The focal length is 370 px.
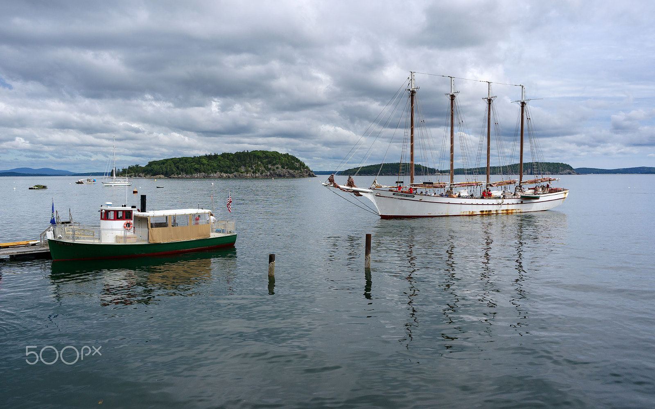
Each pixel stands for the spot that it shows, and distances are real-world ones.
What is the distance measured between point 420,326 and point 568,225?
51.9m

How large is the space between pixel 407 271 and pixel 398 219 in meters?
36.8

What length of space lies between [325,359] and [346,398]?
2642mm

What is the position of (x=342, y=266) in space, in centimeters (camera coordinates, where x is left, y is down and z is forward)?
(-123, 525, 3116)

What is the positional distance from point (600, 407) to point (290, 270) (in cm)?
2141

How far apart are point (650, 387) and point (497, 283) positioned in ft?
42.6

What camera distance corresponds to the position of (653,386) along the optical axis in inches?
526

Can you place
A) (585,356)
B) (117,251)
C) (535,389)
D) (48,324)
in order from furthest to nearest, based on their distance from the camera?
(117,251) > (48,324) > (585,356) > (535,389)

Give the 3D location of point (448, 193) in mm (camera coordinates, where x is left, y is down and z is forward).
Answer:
(-23876, -2148, 72875)

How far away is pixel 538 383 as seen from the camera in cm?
1353

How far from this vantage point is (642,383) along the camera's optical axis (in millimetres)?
13555

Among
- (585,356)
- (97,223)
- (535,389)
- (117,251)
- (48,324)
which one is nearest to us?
(535,389)

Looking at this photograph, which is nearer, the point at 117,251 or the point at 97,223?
the point at 117,251

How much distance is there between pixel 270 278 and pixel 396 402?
1525 centimetres

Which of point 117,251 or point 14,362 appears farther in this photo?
point 117,251

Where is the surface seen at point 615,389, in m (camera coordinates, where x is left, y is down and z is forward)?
(-10.38, 6.67, 13.25)

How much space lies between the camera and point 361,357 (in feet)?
50.3

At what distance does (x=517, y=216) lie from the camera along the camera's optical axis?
2822 inches

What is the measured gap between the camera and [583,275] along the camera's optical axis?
93.9 ft

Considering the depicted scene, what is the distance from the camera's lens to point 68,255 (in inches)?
1260

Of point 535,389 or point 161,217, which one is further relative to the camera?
point 161,217

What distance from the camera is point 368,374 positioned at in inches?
556

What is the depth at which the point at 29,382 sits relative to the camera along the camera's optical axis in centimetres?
1362
